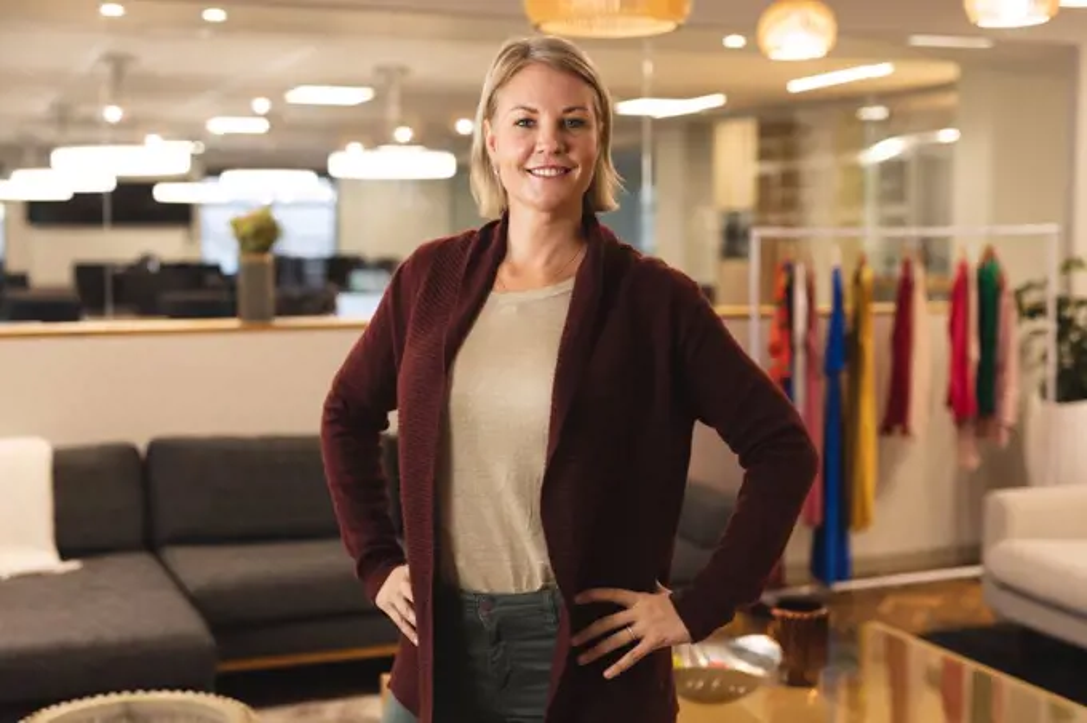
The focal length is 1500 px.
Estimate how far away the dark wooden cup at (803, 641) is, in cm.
371.1
